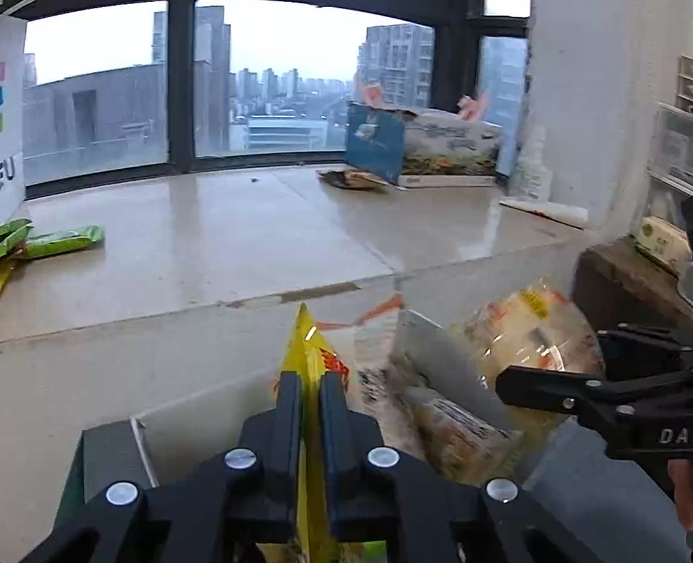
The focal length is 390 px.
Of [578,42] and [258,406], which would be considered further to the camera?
[578,42]

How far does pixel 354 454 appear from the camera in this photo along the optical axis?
0.258 ft

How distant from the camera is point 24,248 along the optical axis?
36.7 centimetres

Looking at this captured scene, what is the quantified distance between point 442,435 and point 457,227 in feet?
1.29

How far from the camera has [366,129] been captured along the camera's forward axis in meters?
0.81

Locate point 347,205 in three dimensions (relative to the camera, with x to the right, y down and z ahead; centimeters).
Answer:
(0.2, -12.7, 64.1)

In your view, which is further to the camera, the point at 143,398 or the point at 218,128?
the point at 218,128

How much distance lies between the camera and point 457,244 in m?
0.54

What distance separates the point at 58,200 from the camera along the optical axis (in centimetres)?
59.6

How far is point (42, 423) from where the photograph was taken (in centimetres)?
30.2

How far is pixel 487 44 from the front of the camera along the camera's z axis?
0.88 metres

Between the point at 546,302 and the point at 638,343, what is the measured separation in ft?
0.22

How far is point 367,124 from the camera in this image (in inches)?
31.71

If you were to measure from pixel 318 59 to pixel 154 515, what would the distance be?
3.167 ft

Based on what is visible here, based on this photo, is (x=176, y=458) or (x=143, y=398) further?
(x=143, y=398)

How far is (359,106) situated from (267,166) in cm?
25.7

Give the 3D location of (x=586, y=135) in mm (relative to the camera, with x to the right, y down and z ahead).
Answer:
(523, -308, 668)

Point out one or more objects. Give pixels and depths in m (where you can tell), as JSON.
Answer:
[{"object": "bread bag", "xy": [529, 332], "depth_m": 0.183}, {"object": "white box", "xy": [191, 413], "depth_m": 0.264}, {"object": "flat yellow pouch", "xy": [320, 538]}]
